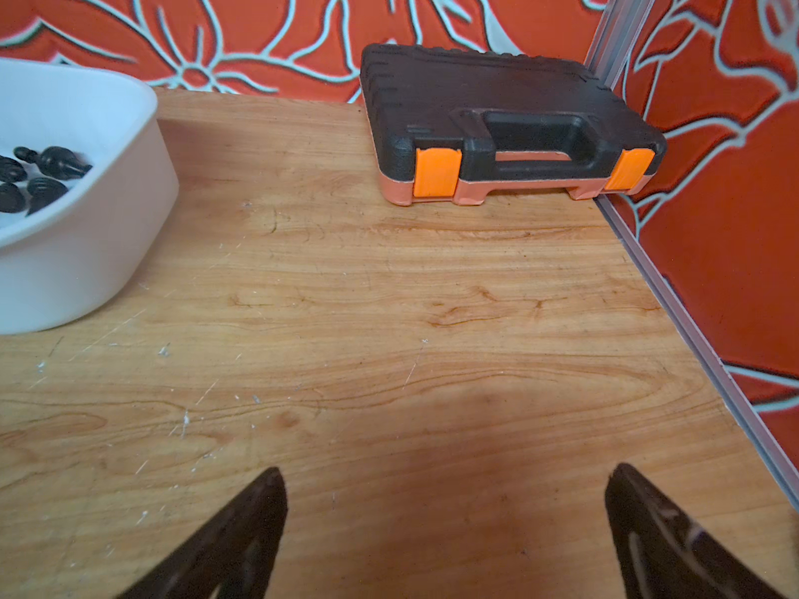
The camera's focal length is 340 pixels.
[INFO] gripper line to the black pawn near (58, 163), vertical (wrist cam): up 58 mm
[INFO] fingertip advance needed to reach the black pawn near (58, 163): 182 mm
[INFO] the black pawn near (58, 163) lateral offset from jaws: left 275 mm
